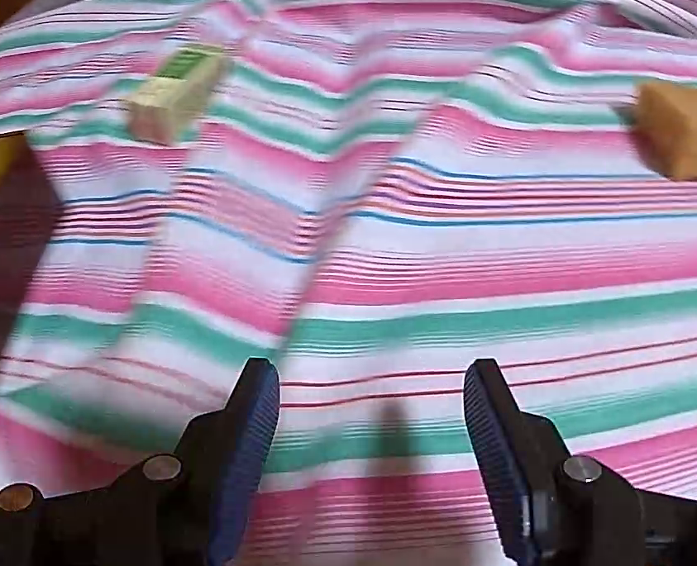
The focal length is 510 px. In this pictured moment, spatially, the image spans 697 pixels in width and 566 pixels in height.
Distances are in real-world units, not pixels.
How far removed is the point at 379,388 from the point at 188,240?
100 millimetres

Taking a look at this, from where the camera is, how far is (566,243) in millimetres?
209

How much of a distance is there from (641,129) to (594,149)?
0.147 ft

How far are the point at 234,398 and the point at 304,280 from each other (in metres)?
0.119

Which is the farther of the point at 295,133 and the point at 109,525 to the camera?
the point at 295,133

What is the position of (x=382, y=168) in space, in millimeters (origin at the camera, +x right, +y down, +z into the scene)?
(15, -52, 225)

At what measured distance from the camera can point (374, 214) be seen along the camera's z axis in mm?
213

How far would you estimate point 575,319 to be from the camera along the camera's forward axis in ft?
0.608

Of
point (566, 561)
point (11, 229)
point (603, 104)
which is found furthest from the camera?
point (603, 104)

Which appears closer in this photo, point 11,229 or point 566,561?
point 566,561

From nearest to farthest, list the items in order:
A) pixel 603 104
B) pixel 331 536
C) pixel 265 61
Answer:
pixel 331 536 → pixel 603 104 → pixel 265 61

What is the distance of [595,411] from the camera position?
161 millimetres

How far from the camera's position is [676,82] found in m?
0.289

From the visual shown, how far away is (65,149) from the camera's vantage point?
0.273 m

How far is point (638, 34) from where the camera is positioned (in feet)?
1.102

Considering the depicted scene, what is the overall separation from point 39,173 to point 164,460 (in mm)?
213

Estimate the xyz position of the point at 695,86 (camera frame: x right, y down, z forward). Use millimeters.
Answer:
(253, -138, 285)

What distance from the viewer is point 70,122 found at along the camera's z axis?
0.969 ft

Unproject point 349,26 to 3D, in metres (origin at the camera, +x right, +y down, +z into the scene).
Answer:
(-0.001, -0.196, 0.353)

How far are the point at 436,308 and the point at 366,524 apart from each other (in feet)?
0.278

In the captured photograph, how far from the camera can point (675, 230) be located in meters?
0.211

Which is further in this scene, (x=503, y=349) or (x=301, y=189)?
(x=301, y=189)

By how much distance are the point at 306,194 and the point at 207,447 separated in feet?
0.599
